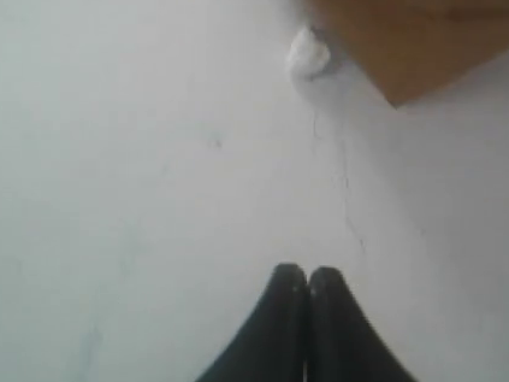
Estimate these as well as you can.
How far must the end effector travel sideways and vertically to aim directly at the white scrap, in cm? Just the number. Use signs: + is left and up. (-0.7, 2.1)
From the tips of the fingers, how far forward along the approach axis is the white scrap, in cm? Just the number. 18.9
